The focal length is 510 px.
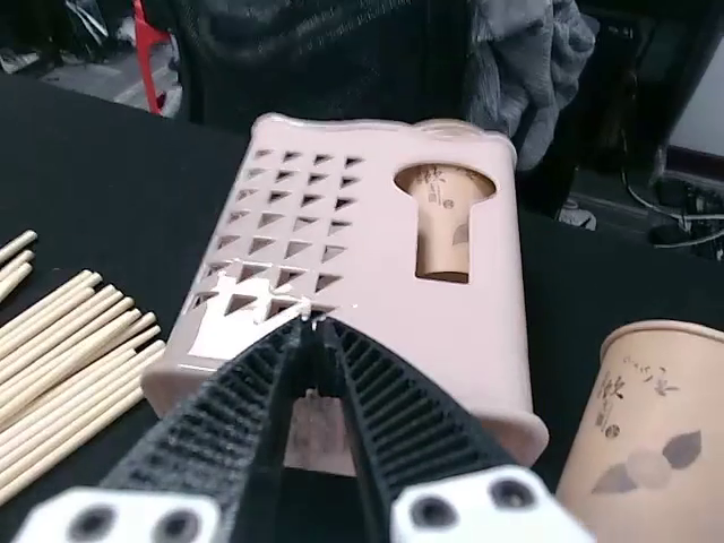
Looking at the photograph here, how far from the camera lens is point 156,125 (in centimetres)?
43.0

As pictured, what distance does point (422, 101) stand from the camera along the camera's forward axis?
0.577 metres

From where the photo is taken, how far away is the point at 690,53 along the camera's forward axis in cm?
116.9

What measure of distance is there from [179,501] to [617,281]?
0.292 meters

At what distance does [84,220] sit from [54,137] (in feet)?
0.381

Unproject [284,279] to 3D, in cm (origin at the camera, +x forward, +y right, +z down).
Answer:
(19.7, -2.7, 0.6)

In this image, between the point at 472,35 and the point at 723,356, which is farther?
the point at 472,35

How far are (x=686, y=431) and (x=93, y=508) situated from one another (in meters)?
0.176

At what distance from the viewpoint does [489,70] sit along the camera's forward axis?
54.1 cm

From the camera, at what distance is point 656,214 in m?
1.507

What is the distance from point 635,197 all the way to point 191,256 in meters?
1.540

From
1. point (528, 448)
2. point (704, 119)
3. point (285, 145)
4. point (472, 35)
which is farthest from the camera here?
point (704, 119)

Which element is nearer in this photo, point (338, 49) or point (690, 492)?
point (690, 492)

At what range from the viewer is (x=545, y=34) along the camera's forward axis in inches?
20.16

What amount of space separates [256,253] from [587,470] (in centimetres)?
14.5

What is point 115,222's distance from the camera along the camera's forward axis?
1.120 feet

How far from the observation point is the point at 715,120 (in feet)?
4.210

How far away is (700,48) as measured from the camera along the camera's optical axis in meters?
1.148

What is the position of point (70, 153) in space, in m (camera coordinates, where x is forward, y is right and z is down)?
(0.396, -0.219, -0.086)

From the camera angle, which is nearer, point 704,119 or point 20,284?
point 20,284

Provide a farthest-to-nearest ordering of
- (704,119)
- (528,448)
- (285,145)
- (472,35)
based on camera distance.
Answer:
(704,119) > (472,35) > (285,145) > (528,448)

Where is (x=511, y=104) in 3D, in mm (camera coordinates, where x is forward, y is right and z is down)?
(582, 176, -181)

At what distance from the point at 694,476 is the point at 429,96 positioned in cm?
48.1
